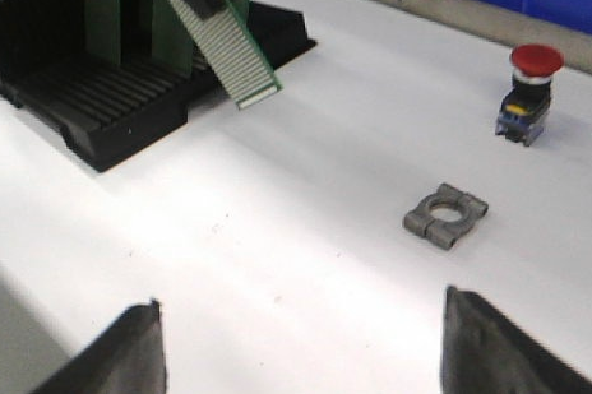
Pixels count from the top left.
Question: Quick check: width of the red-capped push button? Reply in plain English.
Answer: Just about 3.7 cm.

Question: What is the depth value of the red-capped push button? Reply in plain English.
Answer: Roughly 47.8 cm.

